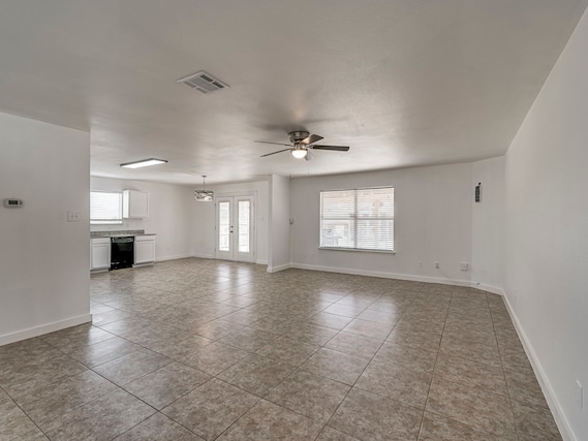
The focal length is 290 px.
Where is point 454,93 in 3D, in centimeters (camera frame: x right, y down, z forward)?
(141, -112, 262)

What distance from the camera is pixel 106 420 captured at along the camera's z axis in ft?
6.28

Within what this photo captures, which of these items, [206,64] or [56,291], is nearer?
[206,64]

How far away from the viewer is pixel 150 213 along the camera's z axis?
863 cm

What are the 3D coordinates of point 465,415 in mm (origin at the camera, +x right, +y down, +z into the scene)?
(1197, 1368, 2081)

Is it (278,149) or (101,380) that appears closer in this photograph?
(101,380)

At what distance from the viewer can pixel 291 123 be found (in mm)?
3283

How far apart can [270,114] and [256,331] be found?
8.26ft

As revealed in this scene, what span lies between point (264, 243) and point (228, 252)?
139 centimetres

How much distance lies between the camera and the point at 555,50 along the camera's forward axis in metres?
1.98

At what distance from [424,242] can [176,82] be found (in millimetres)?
5607

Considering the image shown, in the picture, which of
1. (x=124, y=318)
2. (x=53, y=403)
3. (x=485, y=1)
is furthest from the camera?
(x=124, y=318)

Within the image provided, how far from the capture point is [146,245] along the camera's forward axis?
8.01m

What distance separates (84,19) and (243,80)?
105cm

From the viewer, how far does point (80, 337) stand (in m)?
3.25

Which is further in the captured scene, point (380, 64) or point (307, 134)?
point (307, 134)

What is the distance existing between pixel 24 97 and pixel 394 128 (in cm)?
385

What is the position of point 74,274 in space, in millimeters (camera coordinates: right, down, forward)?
(-2786, 683, 3579)

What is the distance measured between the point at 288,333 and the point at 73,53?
3272 mm

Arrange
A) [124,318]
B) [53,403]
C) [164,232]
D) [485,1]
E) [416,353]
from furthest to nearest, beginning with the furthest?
[164,232]
[124,318]
[416,353]
[53,403]
[485,1]

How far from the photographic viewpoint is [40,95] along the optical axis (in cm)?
257

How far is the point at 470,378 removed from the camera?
2565mm

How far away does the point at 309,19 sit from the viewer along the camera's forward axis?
162 cm
